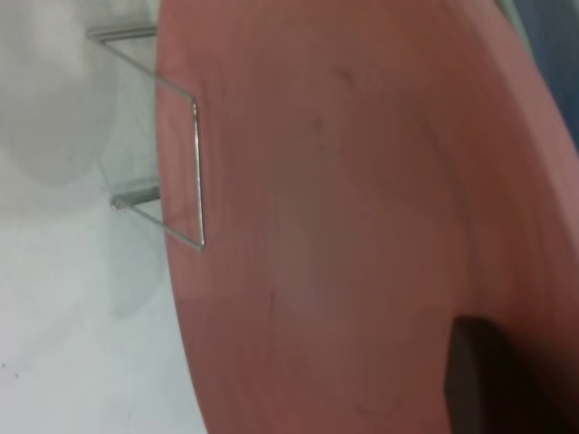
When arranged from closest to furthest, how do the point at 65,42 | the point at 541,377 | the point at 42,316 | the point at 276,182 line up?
the point at 541,377 → the point at 276,182 → the point at 65,42 → the point at 42,316

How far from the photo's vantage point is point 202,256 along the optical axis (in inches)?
11.27

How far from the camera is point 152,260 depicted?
0.325m

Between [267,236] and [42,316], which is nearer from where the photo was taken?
[267,236]

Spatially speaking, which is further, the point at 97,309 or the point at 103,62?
the point at 97,309

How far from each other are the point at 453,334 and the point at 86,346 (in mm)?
251

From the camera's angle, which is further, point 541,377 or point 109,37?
point 109,37

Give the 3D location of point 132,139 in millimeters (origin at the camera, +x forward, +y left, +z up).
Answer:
(295, 81, 44)

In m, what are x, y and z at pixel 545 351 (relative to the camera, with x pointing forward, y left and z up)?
(0.103, -0.048, -0.024)

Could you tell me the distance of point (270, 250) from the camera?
0.245m

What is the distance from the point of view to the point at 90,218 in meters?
0.295

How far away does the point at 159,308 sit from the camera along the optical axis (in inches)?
13.29

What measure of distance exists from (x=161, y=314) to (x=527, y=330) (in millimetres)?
264

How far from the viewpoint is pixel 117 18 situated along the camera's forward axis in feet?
0.893

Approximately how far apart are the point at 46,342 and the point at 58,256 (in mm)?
50

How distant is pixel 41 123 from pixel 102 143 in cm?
3.1

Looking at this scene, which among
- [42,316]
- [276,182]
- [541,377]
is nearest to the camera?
[541,377]

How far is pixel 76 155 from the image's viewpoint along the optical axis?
0.281m

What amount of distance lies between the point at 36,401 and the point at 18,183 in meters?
0.127

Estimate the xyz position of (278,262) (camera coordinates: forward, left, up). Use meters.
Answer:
(0.242, 0.003, -0.018)

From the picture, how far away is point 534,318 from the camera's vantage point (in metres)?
0.107

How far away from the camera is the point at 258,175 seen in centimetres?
24.0

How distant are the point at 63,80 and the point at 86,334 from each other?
0.140m
